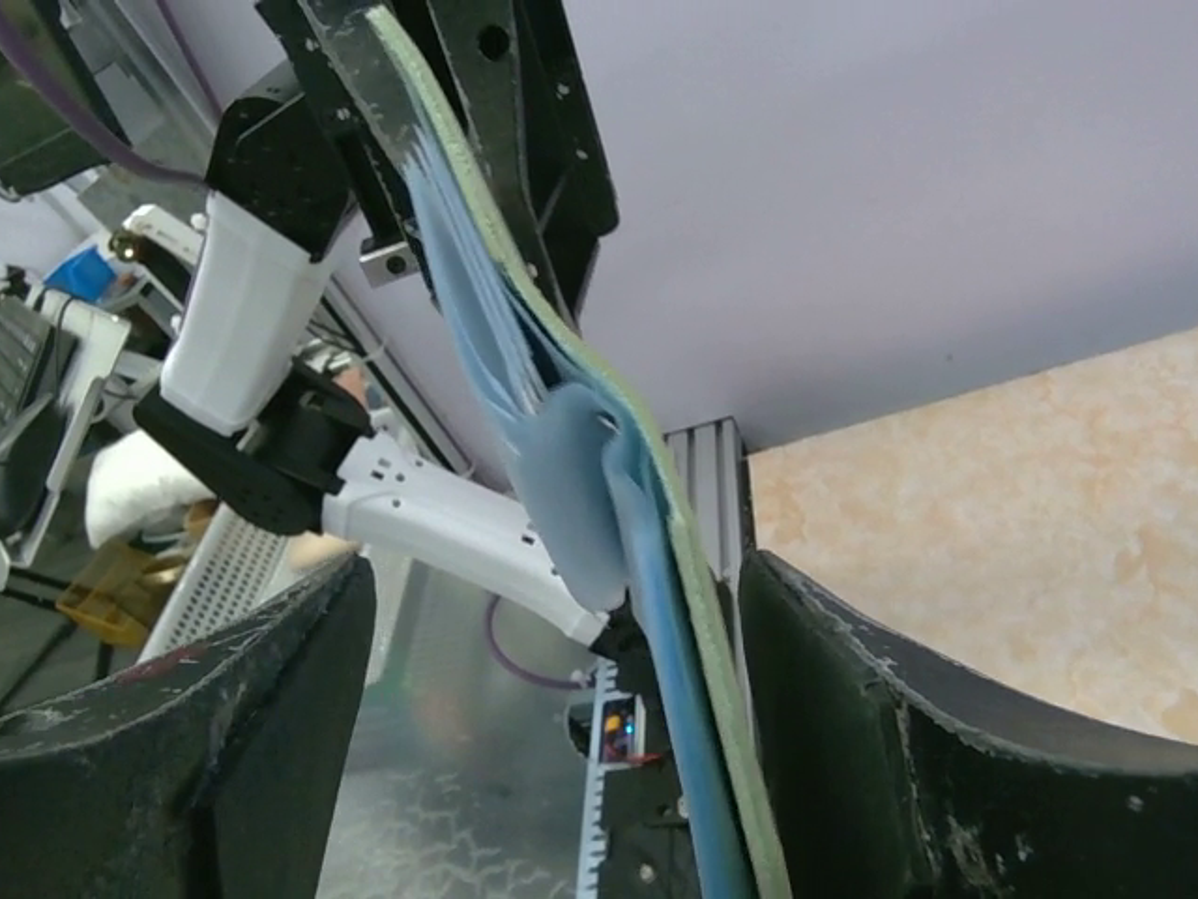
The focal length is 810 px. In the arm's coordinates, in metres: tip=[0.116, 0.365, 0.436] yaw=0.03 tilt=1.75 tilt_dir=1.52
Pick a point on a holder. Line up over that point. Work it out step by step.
Holder: at (661, 564)
Spot straight below the gripper: below the picture
Gap right in the picture ≈ 0.025 m
Gap up in the picture ≈ -0.028 m (measured parallel to the ground, though from here the point appears above the landing spot)
Picture right, in the arm's axes = (cos(yaw), sin(yaw)) = (cos(0.03), sin(0.03)) = (1.000, 0.030)
Picture up, in the arm's axes = (-sin(yaw), cos(yaw)) = (-0.030, 1.000)
Move = gap right × picture right + gap up × picture up = 0.025 × (1.000, 0.030) + (-0.028) × (-0.030, 1.000) = (0.026, -0.027) m
Goal = tip + move = (0.116, 0.365) + (0.026, -0.027) = (0.142, 0.338) m
Distance to move = √(0.026² + (-0.027)²) = 0.037 m
Lined up already (within 0.02 m)? 0.037 ≥ 0.02, so no
